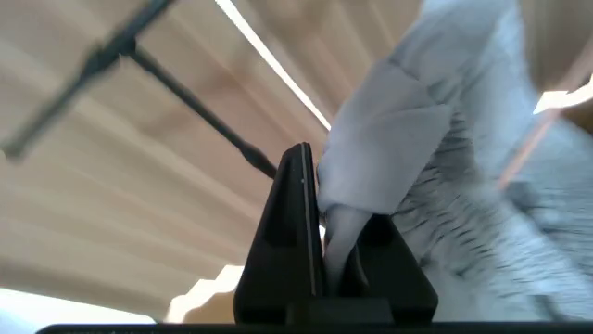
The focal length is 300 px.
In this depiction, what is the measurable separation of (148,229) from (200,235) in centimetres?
19.4

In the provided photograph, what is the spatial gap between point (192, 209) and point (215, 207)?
3.23 inches

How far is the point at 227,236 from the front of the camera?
49.46 inches

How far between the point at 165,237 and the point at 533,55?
4.585 feet

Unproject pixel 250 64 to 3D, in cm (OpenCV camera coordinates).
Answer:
(-10.4, -24.9, 74.3)

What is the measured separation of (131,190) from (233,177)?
0.32 m

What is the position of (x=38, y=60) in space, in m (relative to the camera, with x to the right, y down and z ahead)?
(-0.531, -0.219, 0.627)

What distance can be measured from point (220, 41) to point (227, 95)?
15.2cm

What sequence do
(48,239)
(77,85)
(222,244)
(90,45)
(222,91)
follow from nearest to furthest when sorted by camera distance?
(77,85)
(90,45)
(222,91)
(48,239)
(222,244)

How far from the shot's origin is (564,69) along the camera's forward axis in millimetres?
983

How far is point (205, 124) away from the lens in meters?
0.87

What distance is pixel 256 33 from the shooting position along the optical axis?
2.221ft

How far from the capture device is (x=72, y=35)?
620mm

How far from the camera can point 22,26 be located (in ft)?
1.92

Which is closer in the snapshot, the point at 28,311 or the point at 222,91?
the point at 222,91

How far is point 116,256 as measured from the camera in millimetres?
1187

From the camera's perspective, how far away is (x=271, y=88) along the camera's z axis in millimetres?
805

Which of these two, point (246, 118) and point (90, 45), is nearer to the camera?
point (90, 45)

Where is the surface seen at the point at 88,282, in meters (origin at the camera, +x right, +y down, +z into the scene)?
(-0.889, 0.507, 1.301)

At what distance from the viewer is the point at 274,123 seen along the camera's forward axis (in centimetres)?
93.6

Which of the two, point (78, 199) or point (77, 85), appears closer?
point (77, 85)

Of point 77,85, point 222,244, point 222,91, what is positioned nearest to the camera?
point 77,85

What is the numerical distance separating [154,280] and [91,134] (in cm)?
87.4
